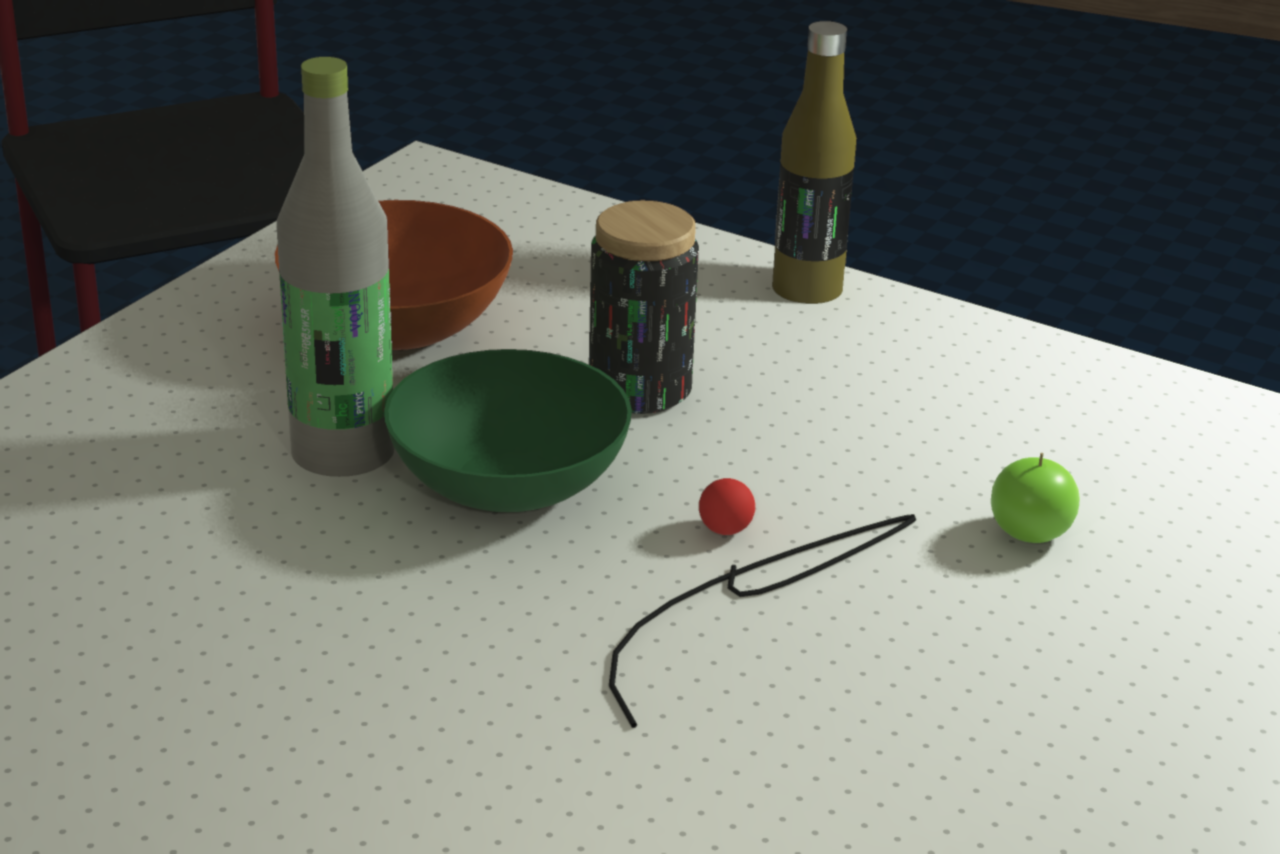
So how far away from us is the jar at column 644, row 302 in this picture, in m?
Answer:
1.61 m
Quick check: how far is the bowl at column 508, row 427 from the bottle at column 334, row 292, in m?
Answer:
0.19 m
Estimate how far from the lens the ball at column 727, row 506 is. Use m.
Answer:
1.51 m
